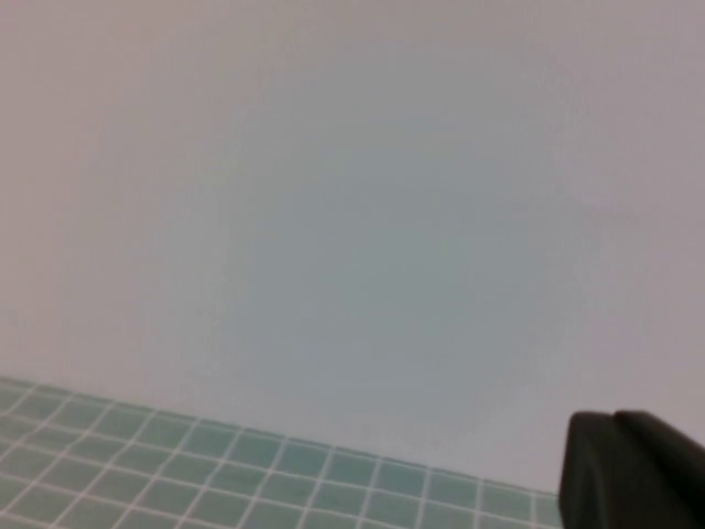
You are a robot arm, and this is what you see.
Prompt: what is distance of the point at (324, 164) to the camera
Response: 527 millimetres.

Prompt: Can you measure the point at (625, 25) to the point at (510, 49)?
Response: Straight line: 73 millimetres.

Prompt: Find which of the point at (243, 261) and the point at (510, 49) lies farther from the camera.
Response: The point at (243, 261) lies farther out.

